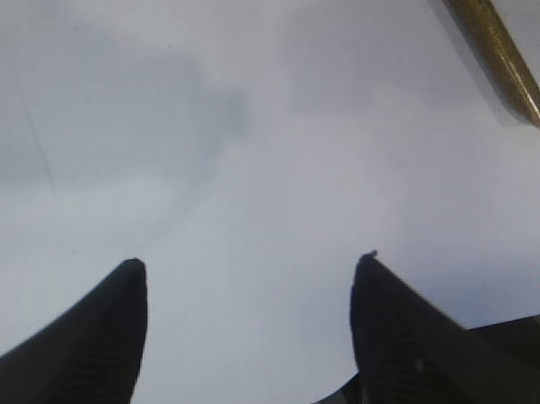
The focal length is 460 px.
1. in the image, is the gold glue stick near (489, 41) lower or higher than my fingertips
higher
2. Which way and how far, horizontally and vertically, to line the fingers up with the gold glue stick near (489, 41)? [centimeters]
right 10.9 cm, up 5.2 cm
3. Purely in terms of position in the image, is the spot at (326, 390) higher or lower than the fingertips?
lower
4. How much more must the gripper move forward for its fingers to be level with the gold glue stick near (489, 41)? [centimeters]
11.7 cm
